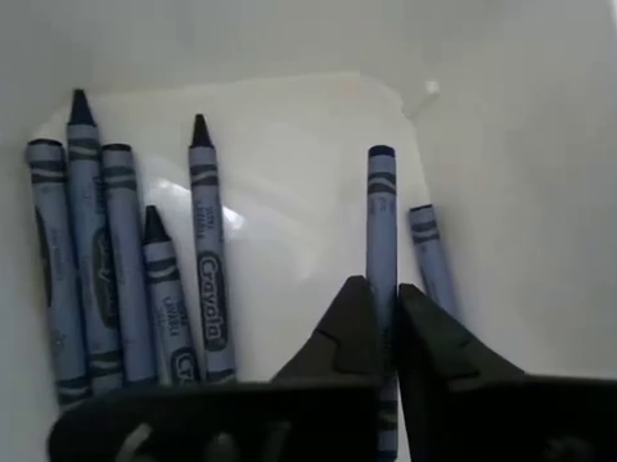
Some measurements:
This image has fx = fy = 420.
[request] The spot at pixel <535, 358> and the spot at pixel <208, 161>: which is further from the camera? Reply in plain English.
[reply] The spot at pixel <208, 161>, it's more distant.
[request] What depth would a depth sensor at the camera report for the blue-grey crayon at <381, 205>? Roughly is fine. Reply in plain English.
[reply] Depth: 105 millimetres.
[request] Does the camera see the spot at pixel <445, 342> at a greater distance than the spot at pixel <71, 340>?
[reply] No
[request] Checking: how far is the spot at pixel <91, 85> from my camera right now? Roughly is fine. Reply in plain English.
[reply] I'd say 129 millimetres.
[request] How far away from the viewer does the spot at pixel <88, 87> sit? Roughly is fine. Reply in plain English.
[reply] 128 millimetres, roughly.
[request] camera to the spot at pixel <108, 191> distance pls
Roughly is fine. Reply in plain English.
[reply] 123 millimetres from the camera.
